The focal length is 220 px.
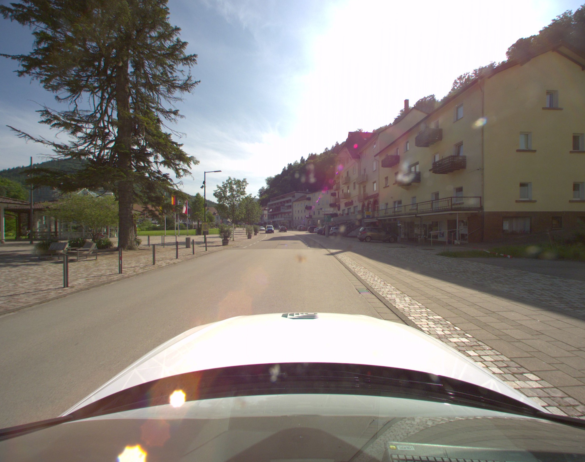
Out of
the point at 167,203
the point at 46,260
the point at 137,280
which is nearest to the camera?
the point at 137,280

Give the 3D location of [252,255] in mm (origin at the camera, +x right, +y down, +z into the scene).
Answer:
(-2451, 1421, 12077)

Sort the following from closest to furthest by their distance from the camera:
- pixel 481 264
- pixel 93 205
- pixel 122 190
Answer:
pixel 481 264, pixel 122 190, pixel 93 205

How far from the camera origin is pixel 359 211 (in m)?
41.6

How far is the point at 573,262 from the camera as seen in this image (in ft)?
28.3

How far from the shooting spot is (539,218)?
1643 cm

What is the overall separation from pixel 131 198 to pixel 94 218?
869cm

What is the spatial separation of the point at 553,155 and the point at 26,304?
2874 cm

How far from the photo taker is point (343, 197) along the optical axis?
156 feet

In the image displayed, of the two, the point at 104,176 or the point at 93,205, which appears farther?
the point at 93,205

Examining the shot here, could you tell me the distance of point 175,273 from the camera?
7.71 meters

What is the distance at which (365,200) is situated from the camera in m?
38.5

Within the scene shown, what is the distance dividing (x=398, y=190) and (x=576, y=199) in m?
14.3

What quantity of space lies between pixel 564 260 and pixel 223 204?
25976 mm

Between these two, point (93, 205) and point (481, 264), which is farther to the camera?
point (93, 205)

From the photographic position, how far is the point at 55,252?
990 centimetres

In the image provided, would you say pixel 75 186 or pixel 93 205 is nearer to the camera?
pixel 75 186

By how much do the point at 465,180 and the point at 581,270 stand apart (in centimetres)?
1305

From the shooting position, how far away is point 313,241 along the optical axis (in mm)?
24744

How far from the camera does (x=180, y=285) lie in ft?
19.7

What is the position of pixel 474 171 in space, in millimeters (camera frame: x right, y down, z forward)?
(13821, -4509, 17026)

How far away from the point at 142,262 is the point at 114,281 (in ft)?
11.2

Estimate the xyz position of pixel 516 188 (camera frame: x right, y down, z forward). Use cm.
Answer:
(1644, -302, 1635)
